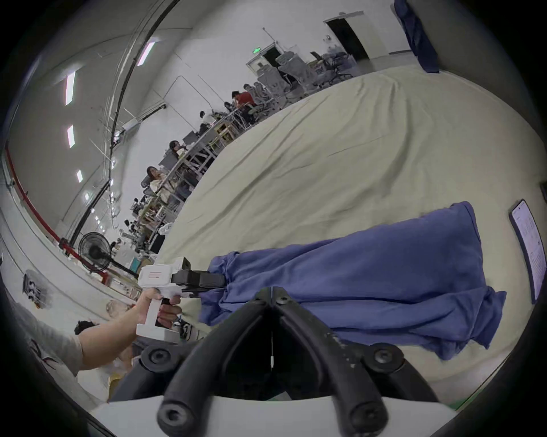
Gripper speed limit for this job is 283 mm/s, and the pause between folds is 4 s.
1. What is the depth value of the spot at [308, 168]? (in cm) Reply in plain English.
Maybe 41.6 cm.
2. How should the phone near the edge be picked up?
Gently by its sides, avoiding screen pressure.
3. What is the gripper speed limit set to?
283 mm/s
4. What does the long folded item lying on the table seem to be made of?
It seems to be made of soft woven fabric.
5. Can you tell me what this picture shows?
A person holds a white and black gripper device beside a bluish-purple cloth on a pale covered surface, with people seated along desks in a large room behind.
